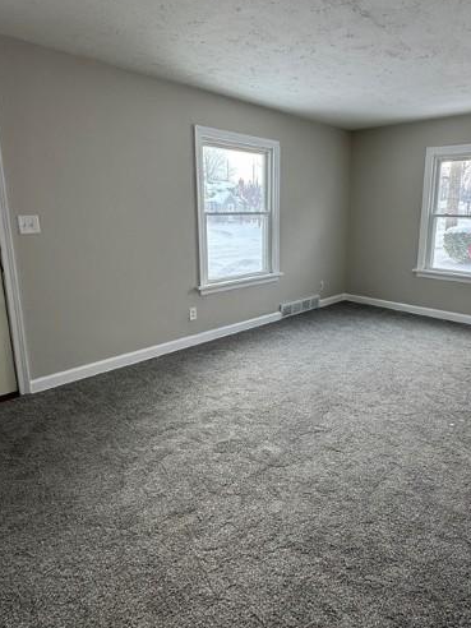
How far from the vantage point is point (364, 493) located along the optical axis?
6.48 feet

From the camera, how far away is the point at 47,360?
3.26m

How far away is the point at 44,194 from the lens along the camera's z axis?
300 cm

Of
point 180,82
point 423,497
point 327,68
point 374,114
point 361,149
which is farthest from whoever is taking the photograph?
point 361,149

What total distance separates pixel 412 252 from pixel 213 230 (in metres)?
2.65

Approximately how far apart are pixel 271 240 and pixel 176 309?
146 cm

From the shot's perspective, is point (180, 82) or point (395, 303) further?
point (395, 303)

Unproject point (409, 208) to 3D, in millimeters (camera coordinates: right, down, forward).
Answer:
(2260, -1376, 4793)

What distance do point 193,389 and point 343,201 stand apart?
3.61 metres

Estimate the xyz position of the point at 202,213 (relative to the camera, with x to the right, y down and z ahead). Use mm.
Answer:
(-300, -997, 3862)

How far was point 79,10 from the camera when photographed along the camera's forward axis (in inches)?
88.1

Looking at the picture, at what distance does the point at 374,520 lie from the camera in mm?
1804

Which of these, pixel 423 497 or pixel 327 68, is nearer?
pixel 423 497

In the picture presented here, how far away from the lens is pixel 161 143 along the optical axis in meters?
3.47

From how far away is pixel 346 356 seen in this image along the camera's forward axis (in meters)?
3.69

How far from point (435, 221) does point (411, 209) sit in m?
0.34

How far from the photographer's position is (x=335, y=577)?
61.1 inches

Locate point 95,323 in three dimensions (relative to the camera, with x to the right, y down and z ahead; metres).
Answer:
(-1.14, 0.06, 3.45)

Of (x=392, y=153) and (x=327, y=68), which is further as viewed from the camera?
(x=392, y=153)

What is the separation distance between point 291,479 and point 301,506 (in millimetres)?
195

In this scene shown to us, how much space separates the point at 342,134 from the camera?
5097 mm

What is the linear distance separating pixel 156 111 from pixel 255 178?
53.0 inches

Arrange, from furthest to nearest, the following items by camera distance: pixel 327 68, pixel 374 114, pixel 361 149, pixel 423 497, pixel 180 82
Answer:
pixel 361 149 → pixel 374 114 → pixel 180 82 → pixel 327 68 → pixel 423 497
